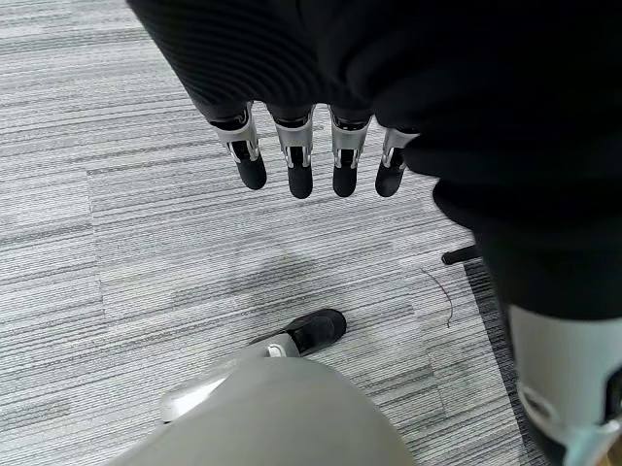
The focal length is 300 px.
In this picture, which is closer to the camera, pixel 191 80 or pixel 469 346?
pixel 191 80

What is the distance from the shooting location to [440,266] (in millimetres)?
618

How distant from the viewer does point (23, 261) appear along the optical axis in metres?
0.52

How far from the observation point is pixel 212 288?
0.55m

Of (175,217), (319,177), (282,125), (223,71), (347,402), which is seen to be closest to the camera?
(223,71)

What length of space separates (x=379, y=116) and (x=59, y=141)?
0.71 meters

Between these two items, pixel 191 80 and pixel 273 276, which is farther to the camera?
pixel 273 276

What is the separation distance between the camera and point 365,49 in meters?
0.06

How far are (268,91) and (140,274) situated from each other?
1.797 ft

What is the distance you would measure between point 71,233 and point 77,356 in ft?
0.69

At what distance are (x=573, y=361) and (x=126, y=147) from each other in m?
0.69

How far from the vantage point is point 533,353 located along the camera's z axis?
0.226ft

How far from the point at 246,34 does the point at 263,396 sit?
18.4cm

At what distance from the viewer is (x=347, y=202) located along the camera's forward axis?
2.017 feet

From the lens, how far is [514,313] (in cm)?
6.8

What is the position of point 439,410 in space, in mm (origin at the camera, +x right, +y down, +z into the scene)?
(225, 296, 564)

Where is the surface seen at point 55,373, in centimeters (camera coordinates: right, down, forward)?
(-42.5, 19.9, 49.2)

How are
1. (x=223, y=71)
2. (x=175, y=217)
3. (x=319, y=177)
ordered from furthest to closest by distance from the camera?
(x=319, y=177) > (x=175, y=217) > (x=223, y=71)

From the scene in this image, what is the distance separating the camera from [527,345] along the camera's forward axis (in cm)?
6.9

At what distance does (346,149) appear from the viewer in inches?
6.65

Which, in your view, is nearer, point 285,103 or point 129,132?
point 285,103

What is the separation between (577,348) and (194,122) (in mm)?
670

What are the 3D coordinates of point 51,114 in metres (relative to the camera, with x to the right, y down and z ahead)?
(-0.496, -0.255, 0.565)
